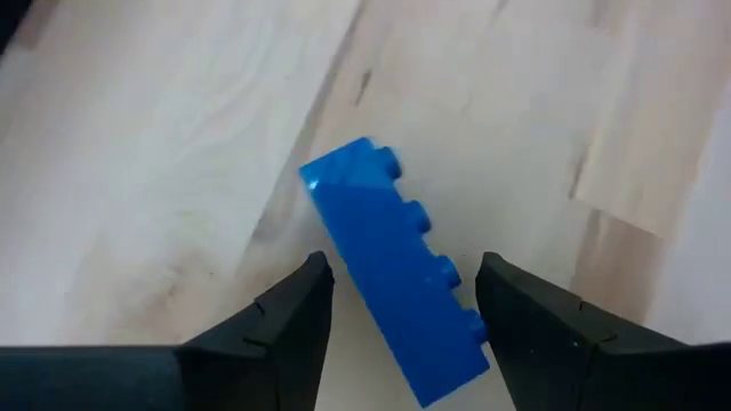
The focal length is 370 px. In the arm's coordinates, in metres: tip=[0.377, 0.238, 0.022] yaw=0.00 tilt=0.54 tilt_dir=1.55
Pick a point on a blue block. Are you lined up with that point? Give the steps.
Blue block: at (407, 279)
Going straight down, the gripper lands at: (403, 273)
Offset right in the image ~ -0.002 m
Offset up in the image ~ -0.002 m
Image right, in the arm's axes = (cos(yaw), sin(yaw)) = (cos(0.00), sin(0.00)) = (1.000, 0.000)
Image up, in the arm's axes = (-sin(yaw), cos(yaw)) = (0.000, 1.000)
Move = offset right * image right + offset up * image up = -0.002 * (1.000, 0.000) + (-0.002) * (0.000, 1.000) = (-0.002, -0.002) m
Target = tip + move = (0.377, 0.238) + (-0.002, -0.002) = (0.375, 0.236) m
Distance to move = sqrt((-0.002)**2 + (-0.002)**2) = 0.003 m
Lined up (within 0.02 m)? 0.003 < 0.02, so yes
